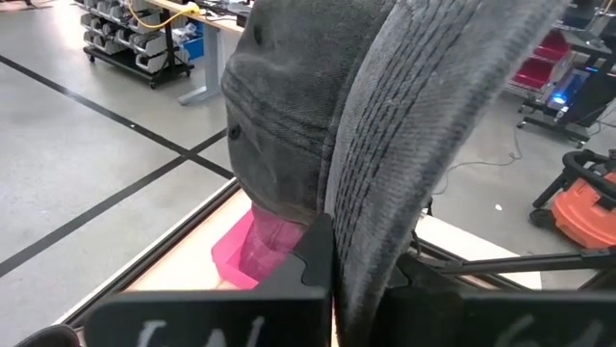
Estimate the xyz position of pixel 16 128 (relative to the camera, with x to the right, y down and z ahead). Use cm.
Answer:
(-204.0, -33.1, 214.3)

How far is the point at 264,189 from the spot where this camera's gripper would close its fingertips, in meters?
0.055

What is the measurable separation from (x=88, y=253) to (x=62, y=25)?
11.467 feet

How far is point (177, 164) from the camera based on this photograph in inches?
83.72

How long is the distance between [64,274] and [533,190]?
3317mm

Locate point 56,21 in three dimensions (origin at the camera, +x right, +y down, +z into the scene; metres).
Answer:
(-3.000, -1.824, 3.642)

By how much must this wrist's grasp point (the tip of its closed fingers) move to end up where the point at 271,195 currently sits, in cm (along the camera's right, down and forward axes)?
(-2.9, -1.0, 4.0)

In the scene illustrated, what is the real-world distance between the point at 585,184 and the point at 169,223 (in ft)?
8.653

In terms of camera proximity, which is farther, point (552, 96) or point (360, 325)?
point (552, 96)

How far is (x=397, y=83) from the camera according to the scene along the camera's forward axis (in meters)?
0.076

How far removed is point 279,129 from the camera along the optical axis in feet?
0.435

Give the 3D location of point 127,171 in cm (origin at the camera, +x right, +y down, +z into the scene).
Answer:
(-118.0, -3.4, 199.7)

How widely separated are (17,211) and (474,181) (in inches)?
122.91

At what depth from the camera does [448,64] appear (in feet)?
0.202

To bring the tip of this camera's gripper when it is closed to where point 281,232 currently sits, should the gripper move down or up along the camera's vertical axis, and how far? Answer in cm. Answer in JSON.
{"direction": "down", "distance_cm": 8.6}

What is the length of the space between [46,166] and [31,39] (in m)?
2.237

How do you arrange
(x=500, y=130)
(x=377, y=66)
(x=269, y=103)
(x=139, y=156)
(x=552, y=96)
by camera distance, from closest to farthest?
(x=377, y=66) → (x=269, y=103) → (x=139, y=156) → (x=500, y=130) → (x=552, y=96)

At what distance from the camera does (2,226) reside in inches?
61.16

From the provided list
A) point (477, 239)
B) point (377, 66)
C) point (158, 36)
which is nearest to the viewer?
point (377, 66)

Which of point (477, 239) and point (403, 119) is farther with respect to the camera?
point (477, 239)

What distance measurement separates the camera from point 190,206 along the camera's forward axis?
184.3cm

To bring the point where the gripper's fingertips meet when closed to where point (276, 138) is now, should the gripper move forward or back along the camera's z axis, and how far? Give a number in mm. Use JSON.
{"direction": "forward", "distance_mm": 25}

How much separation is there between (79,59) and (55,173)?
1.766 m

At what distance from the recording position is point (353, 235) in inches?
3.26

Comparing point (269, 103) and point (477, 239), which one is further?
point (477, 239)

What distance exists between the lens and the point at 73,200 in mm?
1742

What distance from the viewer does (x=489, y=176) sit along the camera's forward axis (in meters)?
2.731
